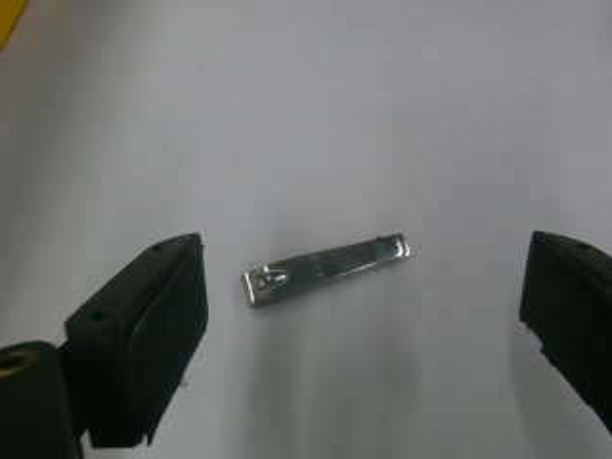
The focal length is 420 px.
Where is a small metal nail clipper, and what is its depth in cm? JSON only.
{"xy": [326, 268], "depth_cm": 14.2}
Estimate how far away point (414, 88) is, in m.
0.17
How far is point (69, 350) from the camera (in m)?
0.06
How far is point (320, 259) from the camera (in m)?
0.14
